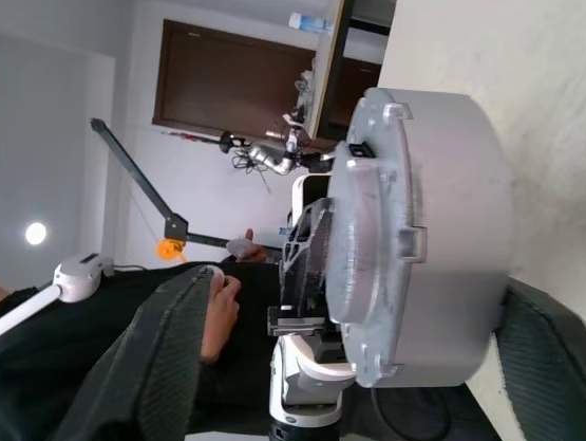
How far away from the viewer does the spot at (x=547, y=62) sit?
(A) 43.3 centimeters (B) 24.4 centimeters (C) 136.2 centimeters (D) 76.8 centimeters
(B) 24.4 centimeters
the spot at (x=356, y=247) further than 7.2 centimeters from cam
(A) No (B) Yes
(B) Yes
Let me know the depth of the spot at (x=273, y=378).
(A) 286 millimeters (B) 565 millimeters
(A) 286 millimeters
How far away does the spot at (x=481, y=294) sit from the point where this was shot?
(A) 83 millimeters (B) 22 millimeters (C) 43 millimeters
(A) 83 millimeters
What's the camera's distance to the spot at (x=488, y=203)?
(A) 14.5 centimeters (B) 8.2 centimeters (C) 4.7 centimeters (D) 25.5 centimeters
(B) 8.2 centimeters
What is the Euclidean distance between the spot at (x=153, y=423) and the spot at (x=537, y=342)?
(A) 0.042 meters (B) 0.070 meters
(B) 0.070 meters
